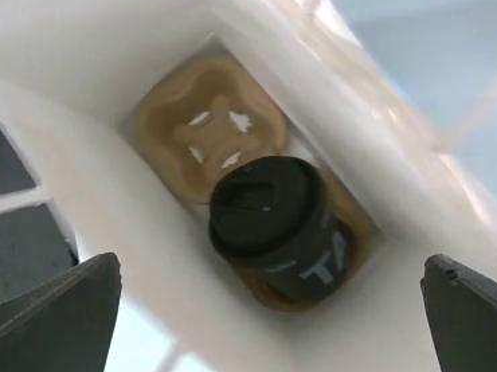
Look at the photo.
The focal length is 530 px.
Tell me: right or left, which direction moves the gripper away from the lid? Format: JSON
Answer:
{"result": "right"}
In relation to the paper bag at (81, 27), is the lid right or left in the image? Format: JSON
Answer:
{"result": "right"}
In the picture, would the takeout coffee be moved right or left to get to the paper bag at (81, 27)? Format: JSON
Answer:
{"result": "left"}
Straight-line distance from the fingertips of the gripper to the cardboard tray at (190, 128): greater than 70 cm? Format: JSON
Answer:
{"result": false}
